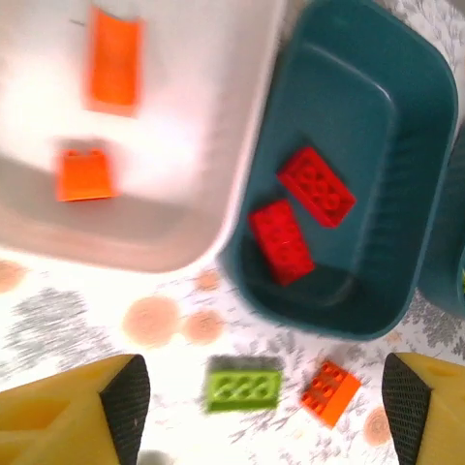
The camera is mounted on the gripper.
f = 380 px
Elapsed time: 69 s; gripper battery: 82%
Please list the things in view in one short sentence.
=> Toy bricks in red, orange and green, a white bin, dark teal bins, a patterned surface and two yellow-and-black gripper fingers are in view.
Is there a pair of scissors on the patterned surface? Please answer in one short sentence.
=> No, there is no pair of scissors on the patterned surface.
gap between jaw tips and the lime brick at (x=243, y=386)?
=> 9.0 inches
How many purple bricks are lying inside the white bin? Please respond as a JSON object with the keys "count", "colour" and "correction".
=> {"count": 2, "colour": "orange", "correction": "The bricks inside the white bin are orange, not purple."}
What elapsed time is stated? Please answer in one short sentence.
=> The stated elapsed time is 69 s.
